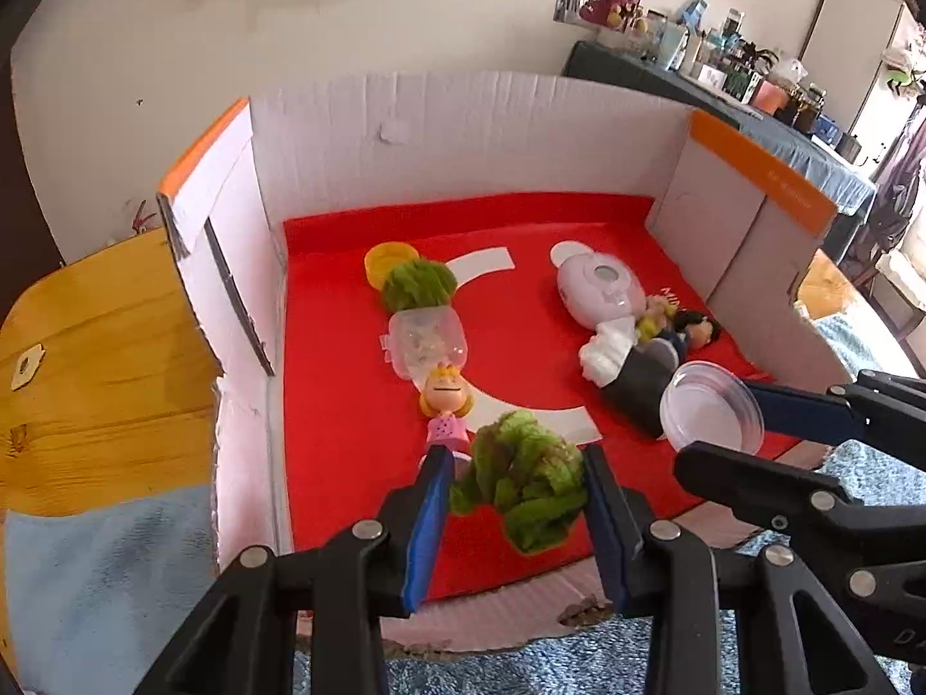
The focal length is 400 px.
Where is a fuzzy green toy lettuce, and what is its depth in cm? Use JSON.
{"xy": [526, 471], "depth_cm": 10.3}
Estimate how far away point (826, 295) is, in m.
0.321
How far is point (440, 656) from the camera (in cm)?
7.9
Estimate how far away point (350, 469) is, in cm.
14.4
